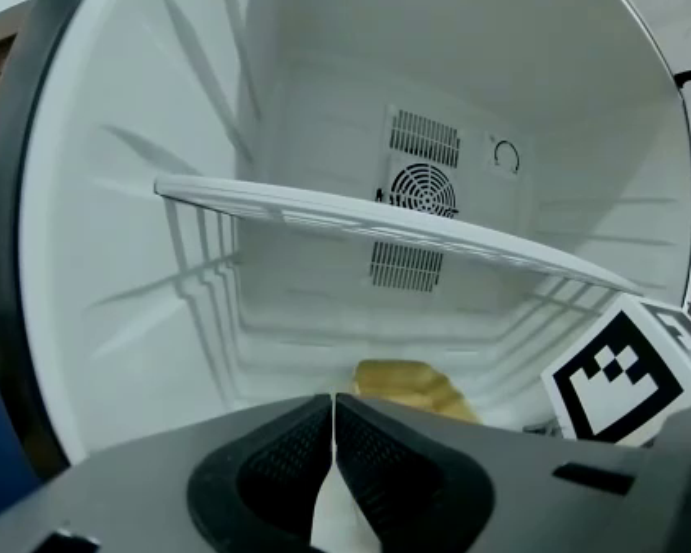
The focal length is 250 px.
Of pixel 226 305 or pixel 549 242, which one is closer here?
pixel 226 305

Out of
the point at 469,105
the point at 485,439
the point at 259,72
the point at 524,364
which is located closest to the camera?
the point at 485,439

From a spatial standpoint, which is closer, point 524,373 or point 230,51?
point 230,51

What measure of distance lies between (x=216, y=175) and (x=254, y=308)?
6.38 inches

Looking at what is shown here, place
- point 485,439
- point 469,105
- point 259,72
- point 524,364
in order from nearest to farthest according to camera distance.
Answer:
1. point 485,439
2. point 259,72
3. point 469,105
4. point 524,364

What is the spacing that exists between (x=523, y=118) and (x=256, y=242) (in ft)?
1.191

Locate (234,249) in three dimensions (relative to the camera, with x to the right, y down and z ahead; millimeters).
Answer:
(-91, -22, 191)

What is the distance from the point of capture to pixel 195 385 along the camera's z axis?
0.386ft

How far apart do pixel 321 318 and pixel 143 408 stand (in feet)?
0.689

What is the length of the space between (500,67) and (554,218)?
0.193 meters

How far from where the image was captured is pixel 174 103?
59 mm

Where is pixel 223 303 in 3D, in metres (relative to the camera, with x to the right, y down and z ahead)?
(-0.089, 0.020, 0.169)

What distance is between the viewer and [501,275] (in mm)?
313

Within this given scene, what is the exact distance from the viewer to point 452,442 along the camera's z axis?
0.067 meters

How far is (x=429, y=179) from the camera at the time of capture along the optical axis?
0.853 ft

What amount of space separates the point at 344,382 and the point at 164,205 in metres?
0.276

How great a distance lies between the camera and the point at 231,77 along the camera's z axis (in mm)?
97

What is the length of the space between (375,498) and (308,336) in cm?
19.9

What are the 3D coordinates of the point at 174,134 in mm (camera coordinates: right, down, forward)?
(-56, -47, 64)

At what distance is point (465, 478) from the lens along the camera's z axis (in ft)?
0.160

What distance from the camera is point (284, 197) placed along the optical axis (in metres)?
0.077

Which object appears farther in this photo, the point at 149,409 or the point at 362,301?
the point at 362,301

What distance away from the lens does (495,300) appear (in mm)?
318
